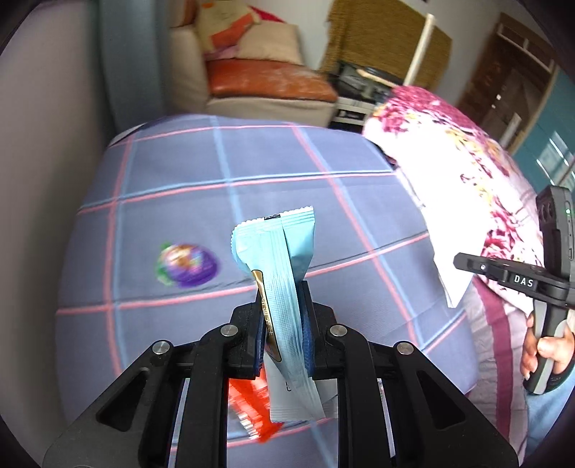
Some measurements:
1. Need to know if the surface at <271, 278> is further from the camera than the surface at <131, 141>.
no
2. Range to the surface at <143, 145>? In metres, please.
0.323
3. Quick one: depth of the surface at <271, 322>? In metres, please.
0.089
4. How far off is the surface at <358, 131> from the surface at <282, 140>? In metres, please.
1.311
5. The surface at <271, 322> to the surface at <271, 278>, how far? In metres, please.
0.019
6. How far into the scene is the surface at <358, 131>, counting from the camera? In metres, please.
1.428
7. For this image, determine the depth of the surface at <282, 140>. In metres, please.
0.396
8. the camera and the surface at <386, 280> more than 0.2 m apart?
yes
